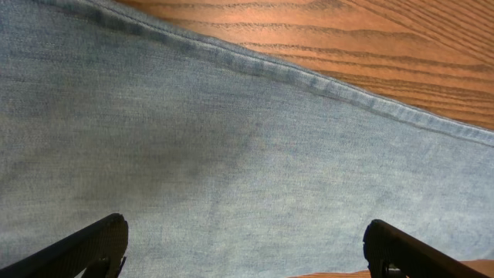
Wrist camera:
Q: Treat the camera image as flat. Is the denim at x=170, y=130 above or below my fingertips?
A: above
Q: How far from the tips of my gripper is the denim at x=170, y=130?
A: 121 millimeters
